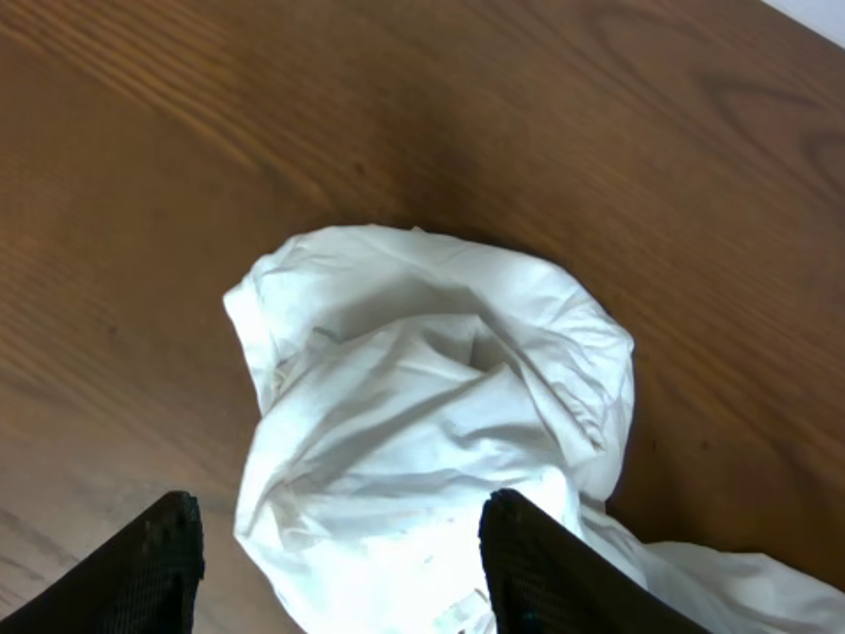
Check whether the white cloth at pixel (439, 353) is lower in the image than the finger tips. no
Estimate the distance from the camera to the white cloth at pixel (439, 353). roughly 269 mm
